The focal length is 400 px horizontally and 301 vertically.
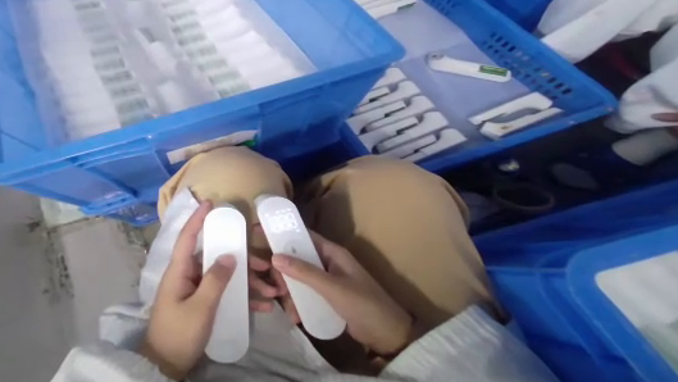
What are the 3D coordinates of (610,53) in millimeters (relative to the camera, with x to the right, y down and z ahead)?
(670, -468, 1177)

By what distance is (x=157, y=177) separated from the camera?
1.796 feet

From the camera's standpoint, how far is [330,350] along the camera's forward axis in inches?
15.77

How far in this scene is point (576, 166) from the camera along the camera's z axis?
107.2 cm

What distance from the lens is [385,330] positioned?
0.372 meters

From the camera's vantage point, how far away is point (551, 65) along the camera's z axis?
0.798 metres

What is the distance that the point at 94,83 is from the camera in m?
0.494

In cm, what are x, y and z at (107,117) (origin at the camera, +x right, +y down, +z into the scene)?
(-30.7, -11.6, 48.7)

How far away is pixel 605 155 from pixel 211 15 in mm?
898

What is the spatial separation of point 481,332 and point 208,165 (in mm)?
277

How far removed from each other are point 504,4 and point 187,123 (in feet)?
3.143

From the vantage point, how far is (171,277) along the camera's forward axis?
0.341 metres

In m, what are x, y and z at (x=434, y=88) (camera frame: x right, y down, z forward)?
(0.184, -0.256, 0.823)

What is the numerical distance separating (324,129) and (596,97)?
462mm

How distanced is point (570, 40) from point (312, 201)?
654 mm

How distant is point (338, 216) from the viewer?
1.534ft

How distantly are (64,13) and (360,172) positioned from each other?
1.878 feet

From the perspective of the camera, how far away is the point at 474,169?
3.058ft
